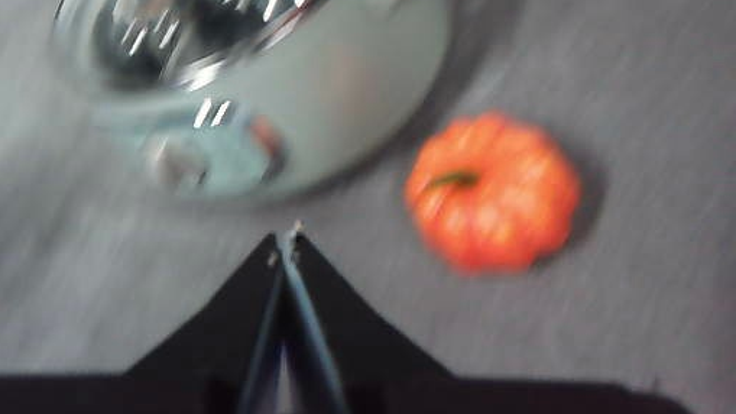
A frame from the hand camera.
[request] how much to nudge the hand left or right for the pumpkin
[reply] Right by 10.2 centimetres.
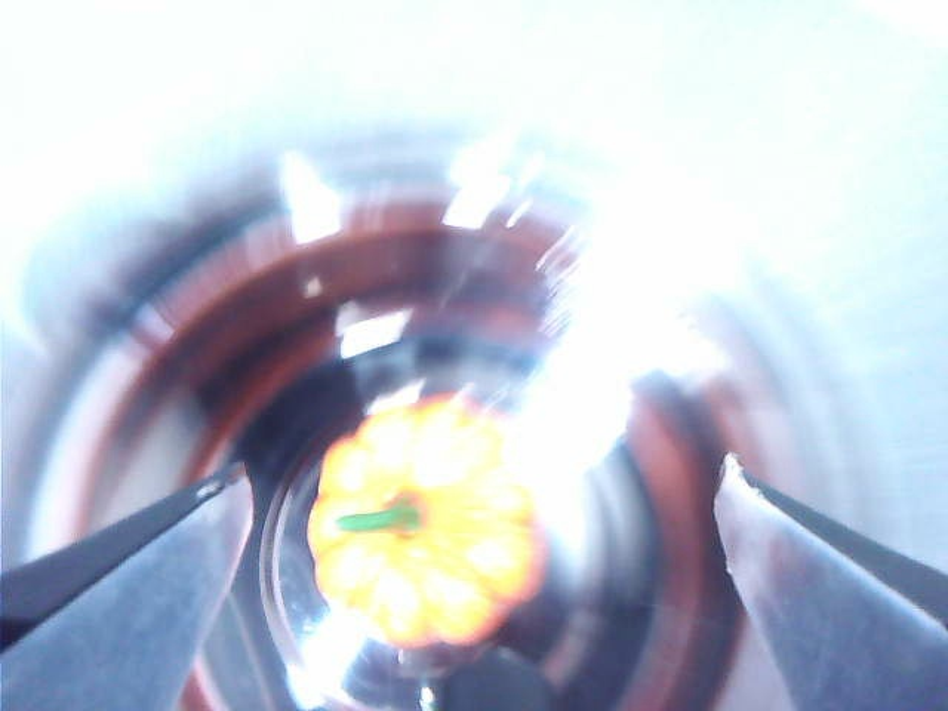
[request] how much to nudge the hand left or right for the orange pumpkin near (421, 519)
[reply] Left by 1.9 centimetres.
